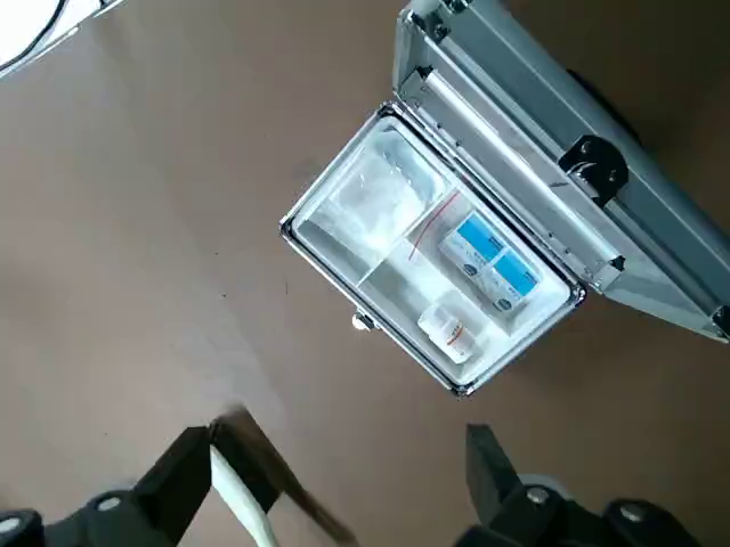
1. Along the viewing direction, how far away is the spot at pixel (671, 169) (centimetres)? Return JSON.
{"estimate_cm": 45.9}
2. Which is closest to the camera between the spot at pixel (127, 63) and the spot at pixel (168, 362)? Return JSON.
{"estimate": "spot at pixel (127, 63)"}
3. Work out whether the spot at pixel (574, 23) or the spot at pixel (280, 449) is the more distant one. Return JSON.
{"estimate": "spot at pixel (280, 449)"}
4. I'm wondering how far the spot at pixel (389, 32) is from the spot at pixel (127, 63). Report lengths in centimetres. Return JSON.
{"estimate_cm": 30.8}
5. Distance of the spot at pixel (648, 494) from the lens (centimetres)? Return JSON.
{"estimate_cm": 56.1}
